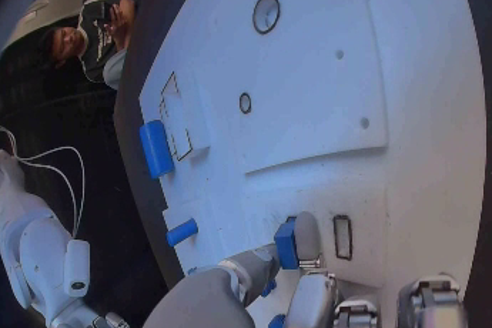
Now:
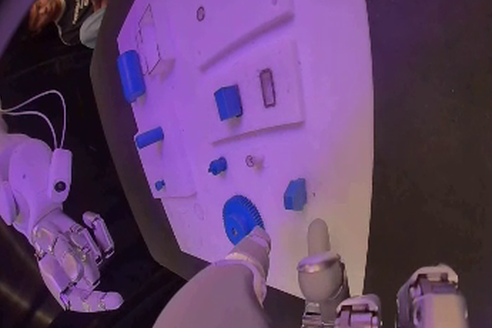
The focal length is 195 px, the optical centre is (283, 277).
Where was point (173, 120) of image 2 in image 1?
[208, 216]
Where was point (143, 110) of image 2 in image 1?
[172, 187]
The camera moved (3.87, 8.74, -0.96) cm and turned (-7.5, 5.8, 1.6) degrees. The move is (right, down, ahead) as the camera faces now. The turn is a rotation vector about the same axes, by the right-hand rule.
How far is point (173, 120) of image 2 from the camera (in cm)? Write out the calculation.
Match in image 1: (208, 216)
Lens distortion: too large to triangulate
Depth ≈ 20.1 cm
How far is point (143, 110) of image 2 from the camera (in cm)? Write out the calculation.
Match in image 1: (172, 187)
Lens distortion: too large to triangulate
Depth ≈ 22.2 cm
